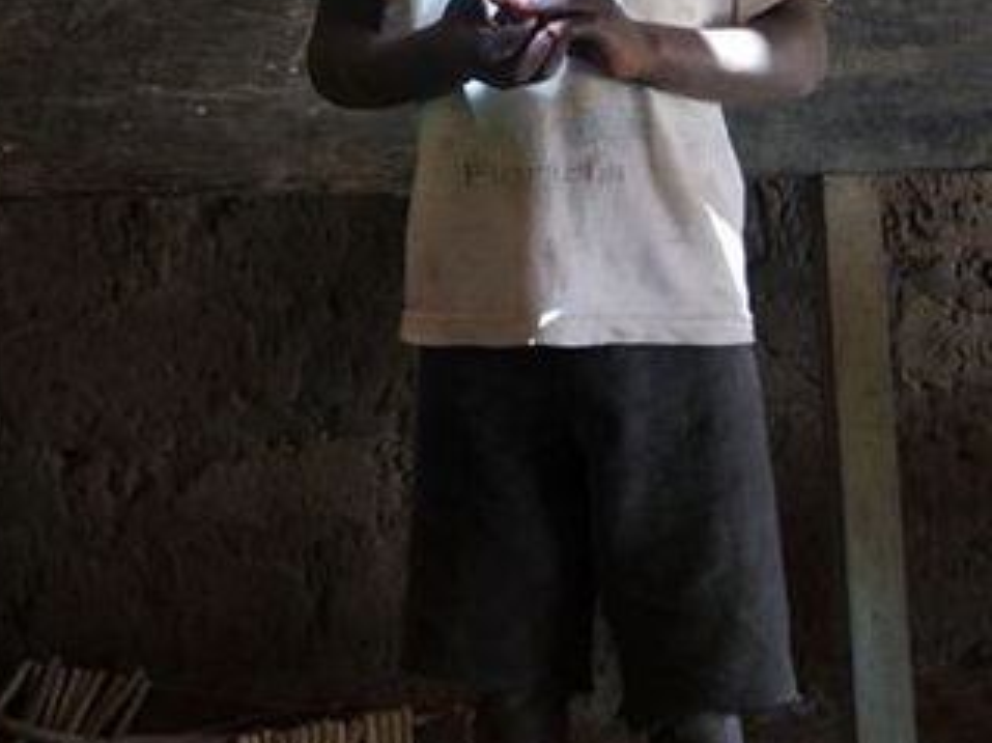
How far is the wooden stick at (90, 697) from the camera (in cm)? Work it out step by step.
Endpoints: (91, 669), (89, 734)
True span ≈ 9.4 cm
Span in pixels = √((91 - 89)² + (734 - 669)²) = 65 px
Focal length ≈ 2170 px
Distance from the camera = focal length · true span / span in pixels = 2170 · 9.4 / 65 = 313.8 cm
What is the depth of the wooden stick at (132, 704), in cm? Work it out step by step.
Endpoints: (125, 670), (124, 739)
True span ≈ 9.9 cm
Span in pixels = √((125 - 124)² + (739 - 670)²) = 69 px
Distance from the camera = focal length · true span / span in pixels = 2170 · 9.9 / 69 = 311.3 cm
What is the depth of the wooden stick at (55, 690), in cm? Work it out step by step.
Endpoints: (58, 657), (58, 732)
True span ≈ 10.9 cm
Span in pixels = 732 - 657 = 75 px
Distance from the camera = focal length · true span / span in pixels = 2170 · 10.9 / 75 = 315.4 cm
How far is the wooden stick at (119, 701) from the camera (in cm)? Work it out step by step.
Endpoints: (114, 672), (114, 739)
True span ≈ 9.6 cm
Span in pixels = 739 - 672 = 67 px
Distance from the camera = focal length · true span / span in pixels = 2170 · 9.6 / 67 = 310.9 cm
